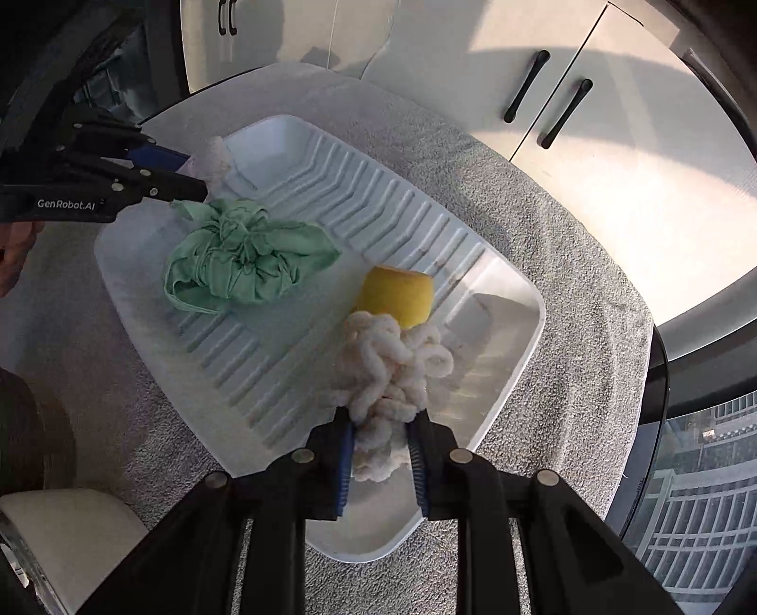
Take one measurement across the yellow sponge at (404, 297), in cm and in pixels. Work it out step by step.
Real size: about 3.8 cm
Opposite edges: (363, 283), (431, 307)
Size in pixels = sqrt((431 - 363)^2 + (307 - 283)^2) = 72 px
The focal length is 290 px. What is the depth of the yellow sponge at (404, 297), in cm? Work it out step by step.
Distance = focal length * real size / size in pixels = 290 * 3.8 / 72 = 15.3 cm
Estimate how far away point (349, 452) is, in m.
0.085
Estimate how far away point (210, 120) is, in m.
0.226
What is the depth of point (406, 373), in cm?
10.2
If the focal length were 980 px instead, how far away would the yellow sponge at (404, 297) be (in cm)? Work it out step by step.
Distance = focal length * real size / size in pixels = 980 * 3.8 / 72 = 51.7 cm
